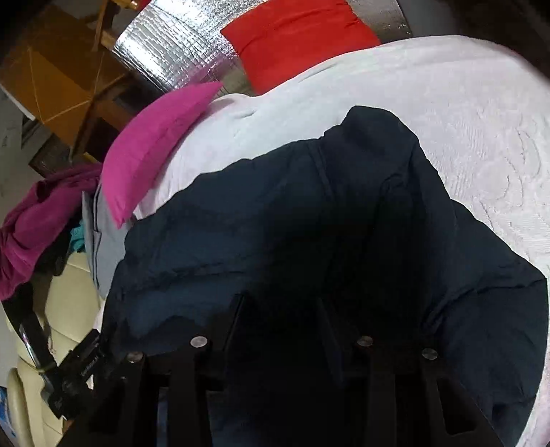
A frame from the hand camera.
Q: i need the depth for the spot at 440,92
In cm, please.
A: 16.1cm or so.
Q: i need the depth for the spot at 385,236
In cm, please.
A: 11.0cm or so.
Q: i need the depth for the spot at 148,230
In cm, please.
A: 18.6cm or so.
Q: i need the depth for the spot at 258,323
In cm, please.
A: 12.4cm or so.
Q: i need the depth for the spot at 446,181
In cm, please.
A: 12.1cm or so.
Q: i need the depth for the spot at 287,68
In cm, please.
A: 45.4cm or so.
